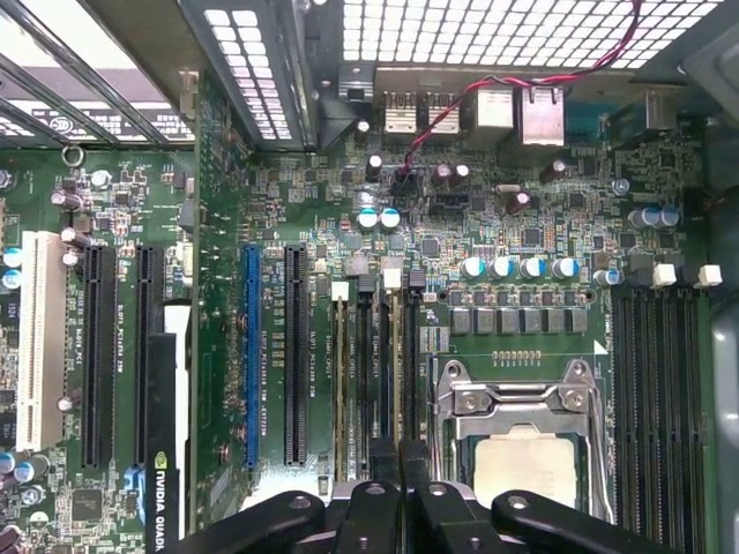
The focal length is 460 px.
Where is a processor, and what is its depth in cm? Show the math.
Location: (524, 462)
Endpoints: (474, 466), (574, 464)
Size in pixels = √((574 − 474)² + (466 − 464)²) = 100 px
True size ≈ 4.2 cm
Distance from the camera = focal length × true size / size in pixels = 460 × 4.2 / 100 = 19.3 cm
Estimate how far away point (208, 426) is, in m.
0.13
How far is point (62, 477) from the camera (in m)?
0.19
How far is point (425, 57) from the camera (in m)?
0.16
